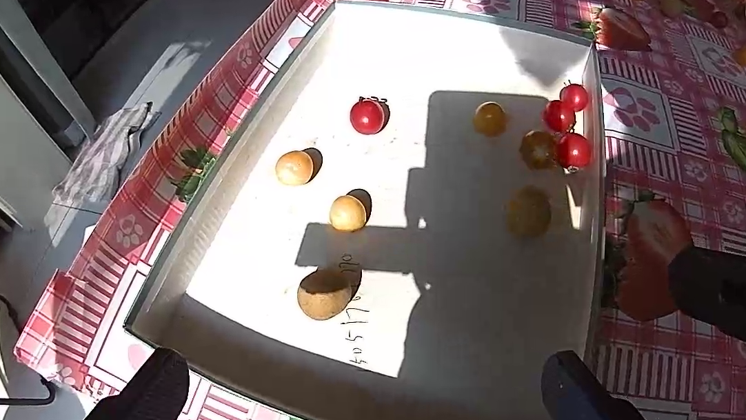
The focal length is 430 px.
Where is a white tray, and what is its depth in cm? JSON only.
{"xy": [593, 283], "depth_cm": 17.0}
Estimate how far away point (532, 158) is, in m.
0.231
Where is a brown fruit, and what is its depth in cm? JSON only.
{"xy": [323, 294], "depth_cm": 19.0}
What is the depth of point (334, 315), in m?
0.197
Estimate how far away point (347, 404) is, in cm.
18.4
